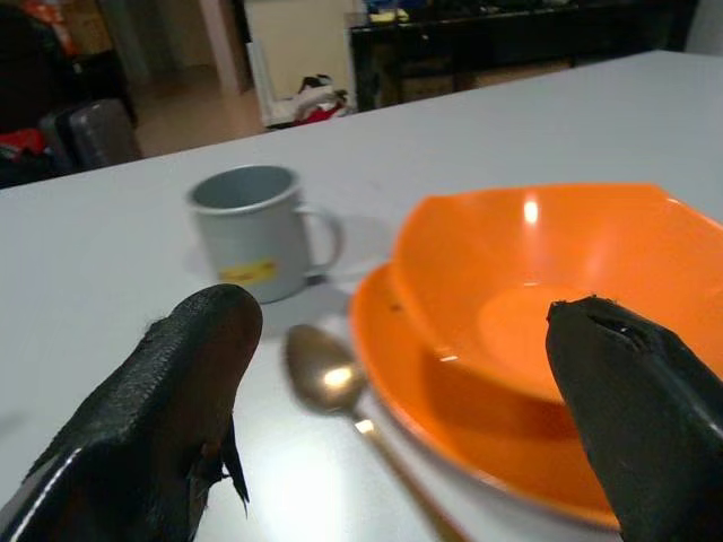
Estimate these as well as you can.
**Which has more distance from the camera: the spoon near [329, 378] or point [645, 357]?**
the spoon near [329, 378]

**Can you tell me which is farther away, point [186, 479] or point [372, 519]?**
Probably point [372, 519].

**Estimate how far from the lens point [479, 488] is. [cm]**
Point [479, 488] sits about 19.9 cm away.

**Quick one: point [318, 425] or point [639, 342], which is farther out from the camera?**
Point [318, 425] is deeper.

